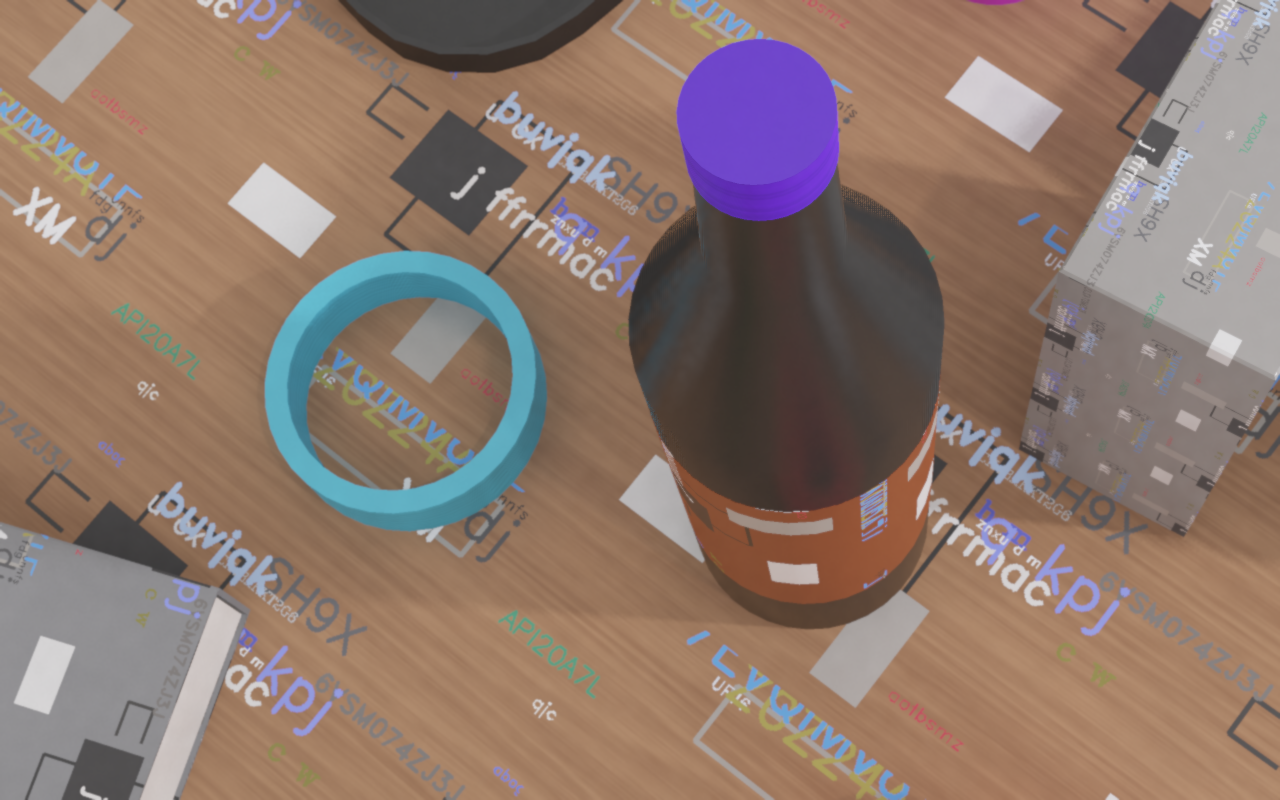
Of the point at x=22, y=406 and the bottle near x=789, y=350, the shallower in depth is the bottle near x=789, y=350.
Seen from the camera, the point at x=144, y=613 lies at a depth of 642 mm.
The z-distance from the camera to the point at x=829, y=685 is 644 mm.
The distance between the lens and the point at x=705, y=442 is 475 mm.
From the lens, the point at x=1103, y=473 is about 633 mm away.
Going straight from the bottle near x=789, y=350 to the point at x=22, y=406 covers 362 mm.
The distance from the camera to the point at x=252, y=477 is 688 mm.
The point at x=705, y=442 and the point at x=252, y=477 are 260 mm apart.
